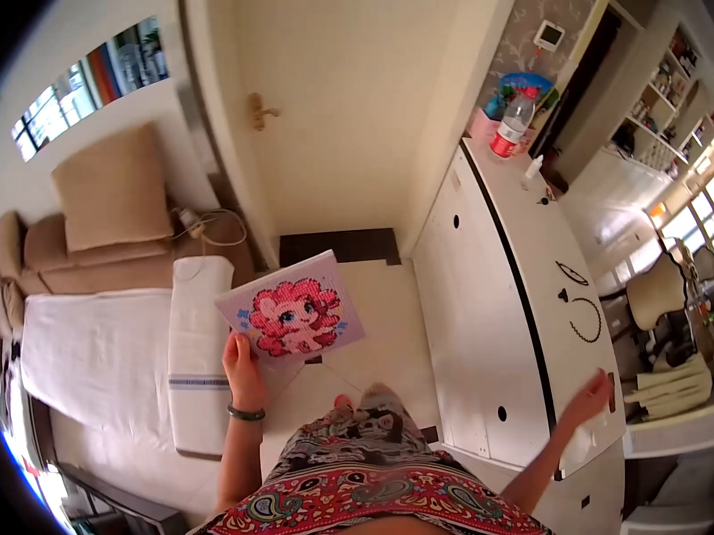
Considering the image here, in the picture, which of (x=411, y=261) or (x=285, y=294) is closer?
(x=285, y=294)

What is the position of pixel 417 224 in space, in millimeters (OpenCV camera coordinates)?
(326, -237, 1464)

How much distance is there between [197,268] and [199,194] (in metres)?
0.314

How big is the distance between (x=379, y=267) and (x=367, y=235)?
24.5cm

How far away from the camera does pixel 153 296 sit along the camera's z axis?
102.4cm

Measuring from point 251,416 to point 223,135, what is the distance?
89.5 cm

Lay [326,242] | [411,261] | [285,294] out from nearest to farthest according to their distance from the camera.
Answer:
[285,294] < [411,261] < [326,242]

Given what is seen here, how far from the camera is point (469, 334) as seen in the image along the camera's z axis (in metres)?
0.965

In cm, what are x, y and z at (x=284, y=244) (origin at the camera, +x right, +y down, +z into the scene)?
(-50.2, -15.3, 185.8)

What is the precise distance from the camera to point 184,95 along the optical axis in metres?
0.640

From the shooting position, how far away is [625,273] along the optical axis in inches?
113.42

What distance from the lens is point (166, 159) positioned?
796 mm

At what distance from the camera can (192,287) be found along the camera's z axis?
0.943m

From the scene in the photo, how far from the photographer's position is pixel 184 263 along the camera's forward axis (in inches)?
38.17

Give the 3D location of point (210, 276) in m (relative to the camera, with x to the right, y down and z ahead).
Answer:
(-0.578, 0.038, 0.972)

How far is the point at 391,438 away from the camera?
454mm

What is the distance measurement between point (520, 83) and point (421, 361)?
5.526 feet

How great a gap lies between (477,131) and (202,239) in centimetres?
116.1

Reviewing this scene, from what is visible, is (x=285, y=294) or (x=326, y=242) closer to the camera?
(x=285, y=294)

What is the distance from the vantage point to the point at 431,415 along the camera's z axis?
4.598 feet

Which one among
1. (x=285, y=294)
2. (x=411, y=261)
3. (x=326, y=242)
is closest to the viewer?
(x=285, y=294)

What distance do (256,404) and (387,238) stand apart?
1.482 m
